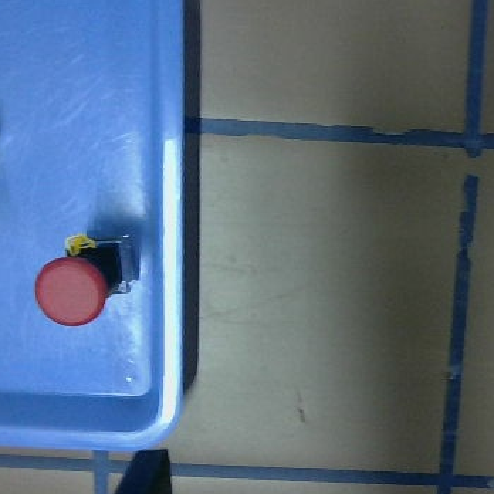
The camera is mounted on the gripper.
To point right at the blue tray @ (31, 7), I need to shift 18 cm to the left and 16 cm up.
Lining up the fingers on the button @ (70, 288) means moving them 14 cm to the left and 0 cm up.
